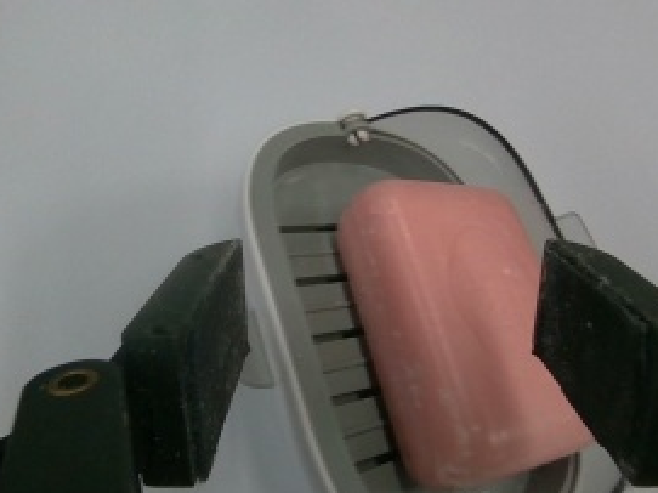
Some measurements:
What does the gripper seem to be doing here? It seems to be reaching to pick up or put down a bar of soap at a soap dish.
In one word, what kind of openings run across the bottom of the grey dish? Slots
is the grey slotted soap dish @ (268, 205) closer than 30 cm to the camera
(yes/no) Yes
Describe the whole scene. A pink bar of soap rests in a grey slotted dish on a plain, pale surface. Two dark gripper fingers reach in from the lower left and the right, and a thin dark cord or wire curves from the top of the dish.
